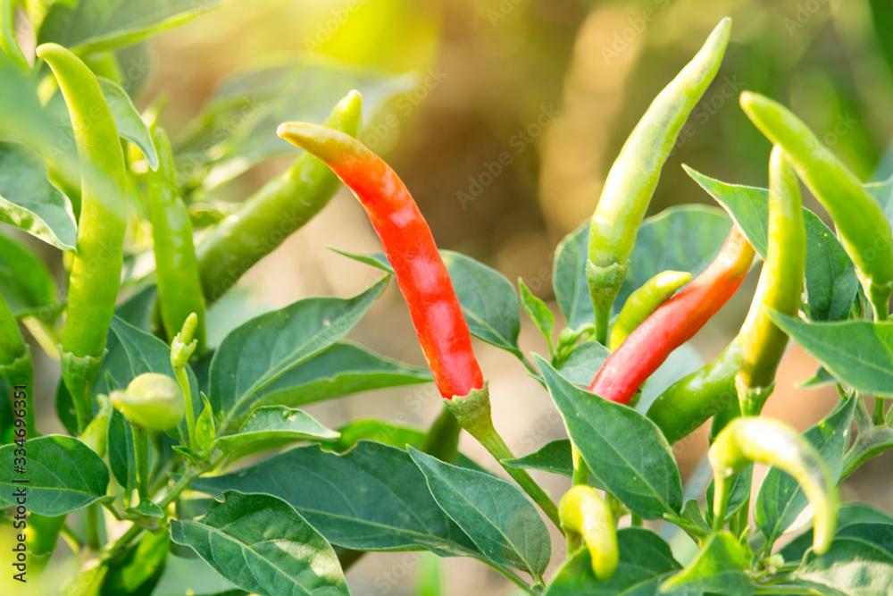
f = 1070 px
Work out how far the red chili pepper at (404, 254) is from the green chili pepper at (90, 226). Reply in plain English.
Answer: 0.052 m
How far from the pointed green leaf at (619, 448) is the green leaf at (354, 497)? Reply in plain English.
Answer: Just about 0.058 m.
Is the pointed green leaf at (619, 448) less than 0.2 m from the camera? Yes or no?
Answer: yes
Does the red chili pepper at (404, 254) fall at a range of less than 0.3 m from the camera? Yes or no?
Answer: yes
I need to know: is the surface at (251, 351) over 0.4 m from the camera? Yes or no?
Answer: no
depth from camera for the chili pepper stem at (496, 445)
Reply in plain English.
Answer: The chili pepper stem at (496, 445) sits about 0.188 m away.
the camera and the green chili pepper at (90, 226) less than 0.3 m apart? Yes or no?
Answer: yes
